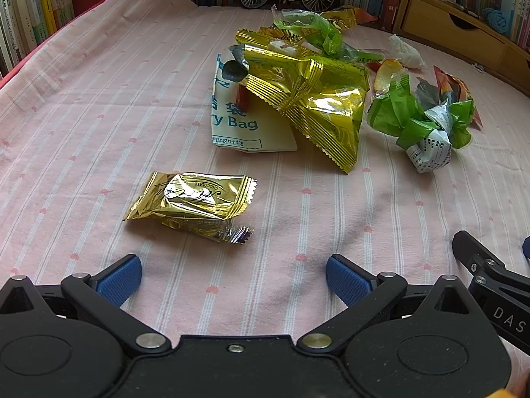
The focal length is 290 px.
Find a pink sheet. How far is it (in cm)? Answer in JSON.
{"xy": [35, 189], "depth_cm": 18.4}
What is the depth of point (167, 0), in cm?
37.0
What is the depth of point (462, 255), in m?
0.143
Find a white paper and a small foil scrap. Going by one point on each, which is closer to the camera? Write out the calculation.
White paper: pixel (257, 131), depth ~ 21.0 cm
Small foil scrap: pixel (202, 204), depth ~ 15.5 cm
Depths: 15.5 < 21.0
Closer: small foil scrap
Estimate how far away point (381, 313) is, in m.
0.070
